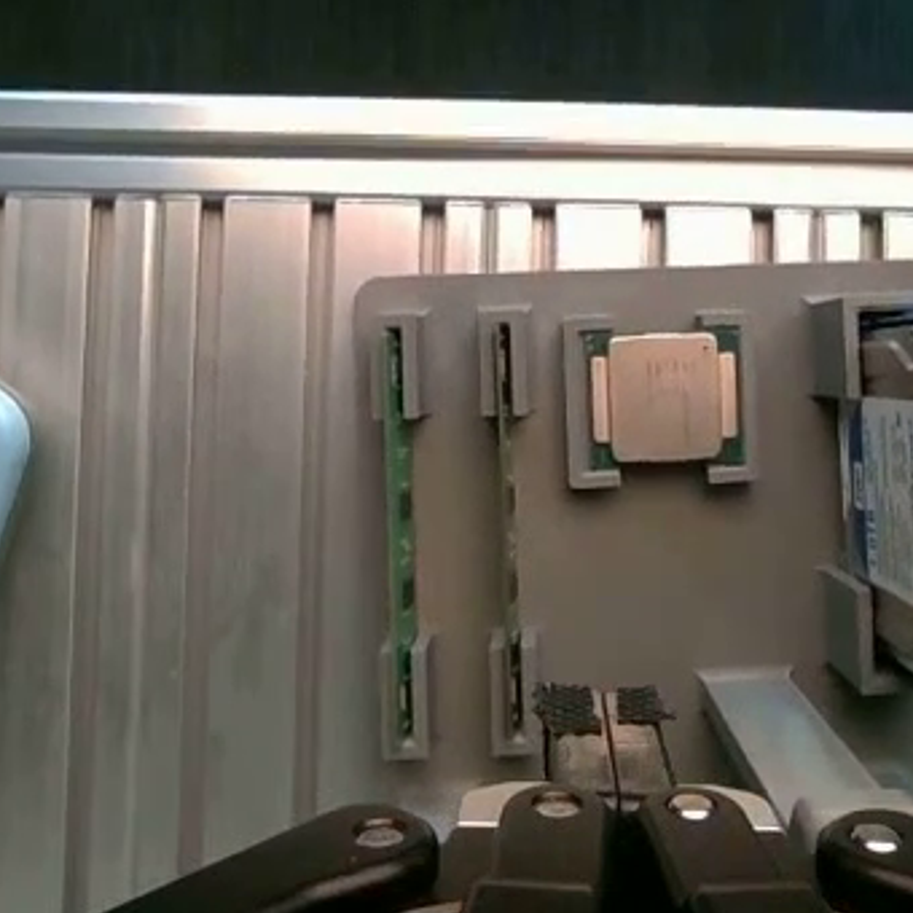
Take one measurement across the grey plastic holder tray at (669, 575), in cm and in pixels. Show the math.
True span ≈ 14.6 cm
Edges: (646, 272), (660, 691)
Span in pixels = √((660 − 646)² + (691 − 272)²) = 419 px
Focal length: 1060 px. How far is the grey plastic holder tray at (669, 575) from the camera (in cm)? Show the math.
Depth = focal length × true span ÷ span in pixels = 1060 × 14.6 ÷ 419 = 36.9 cm
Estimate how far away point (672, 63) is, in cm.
126.2
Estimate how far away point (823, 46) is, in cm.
127.2
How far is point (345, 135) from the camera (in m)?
0.385
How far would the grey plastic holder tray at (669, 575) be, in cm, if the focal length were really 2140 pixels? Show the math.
Depth = focal length × true span ÷ span in pixels = 2140 × 14.6 ÷ 419 = 74.6 cm
